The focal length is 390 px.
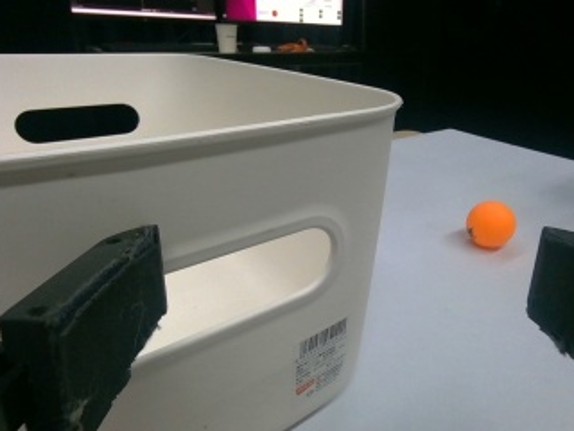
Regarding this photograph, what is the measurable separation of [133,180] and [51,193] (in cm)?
1.7

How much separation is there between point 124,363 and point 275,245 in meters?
0.195

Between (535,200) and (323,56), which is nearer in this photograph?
(535,200)

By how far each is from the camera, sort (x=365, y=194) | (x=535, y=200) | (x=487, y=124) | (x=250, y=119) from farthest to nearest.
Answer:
(x=487, y=124) → (x=535, y=200) → (x=250, y=119) → (x=365, y=194)

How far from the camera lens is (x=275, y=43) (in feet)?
4.934

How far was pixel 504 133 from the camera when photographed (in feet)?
3.066

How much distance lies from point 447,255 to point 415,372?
0.451 ft

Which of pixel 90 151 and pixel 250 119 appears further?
pixel 250 119

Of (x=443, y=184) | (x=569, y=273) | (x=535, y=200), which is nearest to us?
(x=569, y=273)

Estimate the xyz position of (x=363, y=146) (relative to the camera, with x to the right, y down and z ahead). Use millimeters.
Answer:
(27, -24, 134)

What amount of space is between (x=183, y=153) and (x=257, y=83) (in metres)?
0.150

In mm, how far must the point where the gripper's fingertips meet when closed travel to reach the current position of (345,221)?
33

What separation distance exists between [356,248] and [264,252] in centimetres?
13.4

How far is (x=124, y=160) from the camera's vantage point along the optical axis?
9.0cm

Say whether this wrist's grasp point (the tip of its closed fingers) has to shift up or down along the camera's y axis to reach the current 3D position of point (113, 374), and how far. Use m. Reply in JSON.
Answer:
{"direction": "down", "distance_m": 0.021}

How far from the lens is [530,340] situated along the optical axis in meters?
0.228

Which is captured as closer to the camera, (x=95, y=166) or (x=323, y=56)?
(x=95, y=166)

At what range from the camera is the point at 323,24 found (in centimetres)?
151.7

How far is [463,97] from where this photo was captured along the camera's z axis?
1.039 m

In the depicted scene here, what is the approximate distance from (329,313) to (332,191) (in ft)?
0.181

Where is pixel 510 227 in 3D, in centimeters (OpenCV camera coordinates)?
(18.6, 1.0, 31.1)

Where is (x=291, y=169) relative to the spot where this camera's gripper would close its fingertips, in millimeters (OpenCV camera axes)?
(-16, -20, 8)

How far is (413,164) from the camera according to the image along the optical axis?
1.775 feet

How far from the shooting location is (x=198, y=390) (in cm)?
13.2

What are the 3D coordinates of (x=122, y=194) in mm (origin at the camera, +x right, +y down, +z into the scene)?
(-38, -5, 93)

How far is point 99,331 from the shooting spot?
2.54 inches

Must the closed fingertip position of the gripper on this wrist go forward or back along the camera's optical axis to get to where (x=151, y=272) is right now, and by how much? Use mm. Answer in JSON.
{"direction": "back", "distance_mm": 30}
